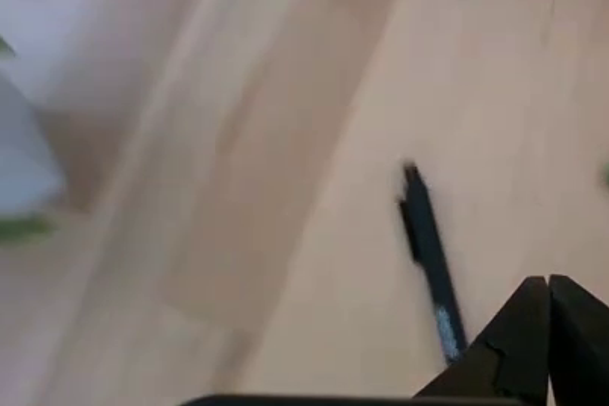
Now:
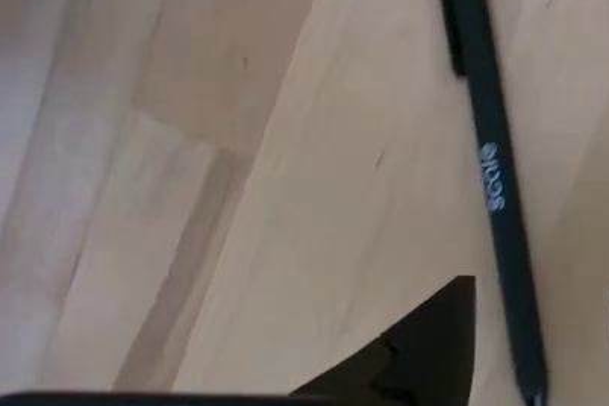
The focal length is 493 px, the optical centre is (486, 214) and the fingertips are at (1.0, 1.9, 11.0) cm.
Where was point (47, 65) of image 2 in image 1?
[90, 275]
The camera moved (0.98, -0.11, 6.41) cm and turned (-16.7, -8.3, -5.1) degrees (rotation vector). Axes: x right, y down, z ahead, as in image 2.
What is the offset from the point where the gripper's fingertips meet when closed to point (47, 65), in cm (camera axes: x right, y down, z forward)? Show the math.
Same point in image 1: (90, 275)
Lens distortion: small
Without the rotation = (90, 275) rotated by (16.7, 8.3, 5.1) degrees = (194, 101)
Shift in x = 194 - 47 = 147 px
Pixels from centre = 194 - 486 = -292 px
Depth = (focal length × move right - pixels from centre × move ahead) / shift = (493 × 0.98 - (-292) × 6.41) / 147 = (483.14 - (-1871.72)) / 147 = 2354.86 / 147 = 16.0 cm
Right of the camera ≈ -14.4 cm
Down from the camera ≈ -4.9 cm
Offset = (right, down, depth) - fingertips = (-14.4, -4.9, 16.0) - (1.0, 1.9, 11.0) = (-15.4, -6.8, 5.0) cm
Is that point where the fingertips would close? no
